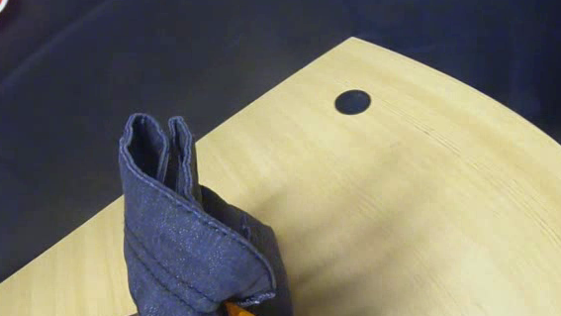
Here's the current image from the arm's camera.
Give me the range from the camera to the surface at (219, 268). (in inches) -> 5.0 in.
distance from the surface at (253, 106) to the surface at (164, 237), in inches? -> 17.9 in.
Can you tell if the surface at (164, 237) is closer to the camera than the surface at (166, 53)? -> Yes.
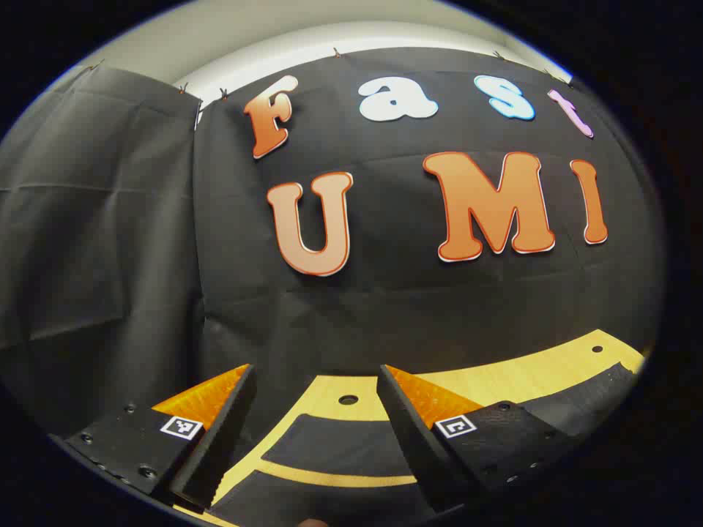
Give me the range from the camera to the surface at (350, 216). (in inches) -> 21.8 in.
distance from the surface at (414, 284) to the surface at (261, 304), in inches? -> 18.5 in.
Can you tell if the surface at (384, 141) is closer to the camera than the surface at (261, 304)? -> Yes.
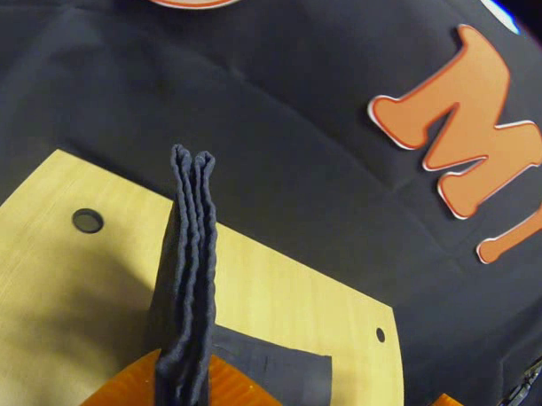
Give me the range from the camera to the surface at (211, 404). (in inches) -> 3.1 in.
distance from the surface at (364, 88) to the surface at (357, 50), in inches? -> 1.7 in.
Can you tell if the surface at (364, 74) is closer to the camera than the surface at (182, 269)? -> No.
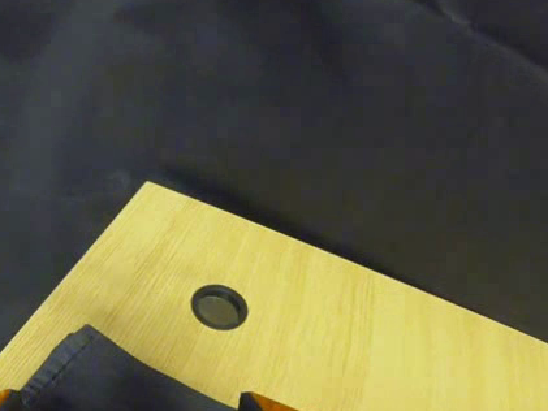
Give me the range from the camera to the surface at (462, 91). (in inches) -> 11.8 in.
distance from the surface at (384, 73) to the surface at (419, 107), in inches? -> 1.8 in.
